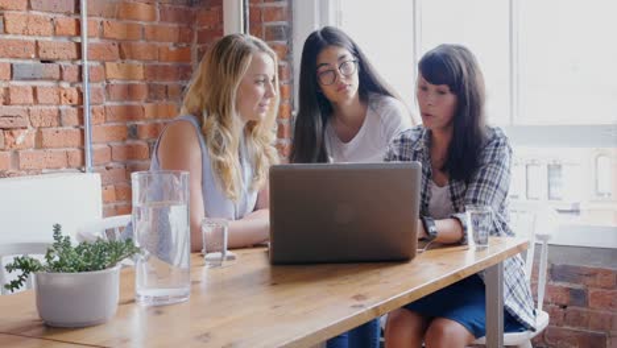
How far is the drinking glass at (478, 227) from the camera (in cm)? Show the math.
Edge pixels: (478, 206), (477, 249)
Actual size ~ 10.2 cm
Size in pixels = sqrt((478 - 477)**2 + (249 - 206)**2) = 43 px
Focal length ~ 880 px
Distance = focal length * actual size / size in pixels = 880 * 10.2 / 43 = 208.7 cm
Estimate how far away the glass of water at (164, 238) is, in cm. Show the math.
Edge pixels: (160, 170), (163, 304)
Actual size ~ 24.9 cm
Size in pixels = sqrt((163 - 160)**2 + (304 - 170)**2) = 134 px
Distance = focal length * actual size / size in pixels = 880 * 24.9 / 134 = 163.5 cm
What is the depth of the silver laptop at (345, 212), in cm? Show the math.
Edge pixels: (269, 214), (419, 211)
Actual size ~ 32.9 cm
Size in pixels = sqrt((419 - 269)**2 + (214 - 211)**2) = 150 px
Distance = focal length * actual size / size in pixels = 880 * 32.9 / 150 = 193.0 cm
